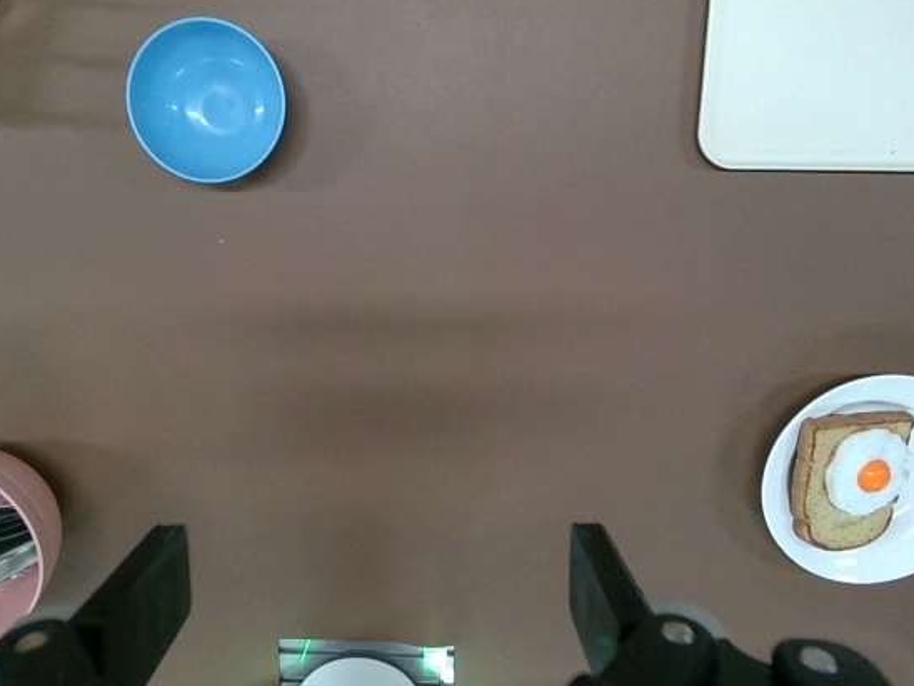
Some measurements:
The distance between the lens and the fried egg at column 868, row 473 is 24 in.
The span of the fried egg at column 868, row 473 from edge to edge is 3 in.
